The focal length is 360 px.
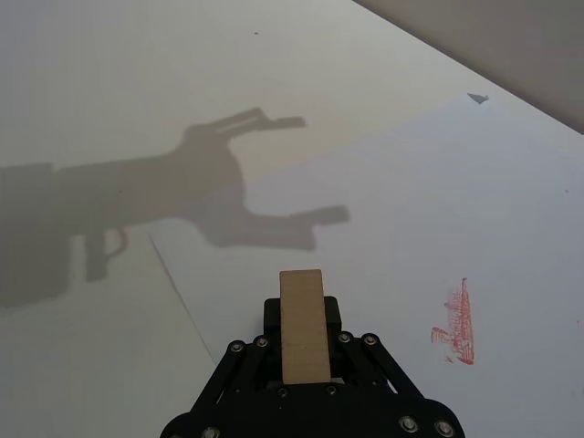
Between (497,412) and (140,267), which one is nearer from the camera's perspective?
(497,412)

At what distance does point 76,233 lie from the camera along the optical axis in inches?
7.87

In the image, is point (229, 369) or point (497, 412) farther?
point (497, 412)

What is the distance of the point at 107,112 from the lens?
0.239 metres

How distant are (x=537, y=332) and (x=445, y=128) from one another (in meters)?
0.143

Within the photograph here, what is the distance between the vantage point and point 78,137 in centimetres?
22.9

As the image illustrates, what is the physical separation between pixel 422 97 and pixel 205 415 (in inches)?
9.99

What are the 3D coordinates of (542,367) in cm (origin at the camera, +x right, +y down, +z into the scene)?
(12.1, 7.3, 17.3)

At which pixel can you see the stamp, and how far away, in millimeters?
[305,324], 141 millimeters

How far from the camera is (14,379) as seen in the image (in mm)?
163

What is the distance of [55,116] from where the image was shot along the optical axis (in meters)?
0.236

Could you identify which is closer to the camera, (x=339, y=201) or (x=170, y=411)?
(x=170, y=411)

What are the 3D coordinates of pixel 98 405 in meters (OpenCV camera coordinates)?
(-0.088, 0.084, 0.159)

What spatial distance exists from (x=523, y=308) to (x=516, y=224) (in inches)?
2.12

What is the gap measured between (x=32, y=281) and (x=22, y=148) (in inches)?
3.62

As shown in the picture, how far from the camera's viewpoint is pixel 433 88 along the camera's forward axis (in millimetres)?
276

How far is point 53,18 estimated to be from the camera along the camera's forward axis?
10.99 inches

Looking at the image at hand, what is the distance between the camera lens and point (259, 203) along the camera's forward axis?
21.1 centimetres
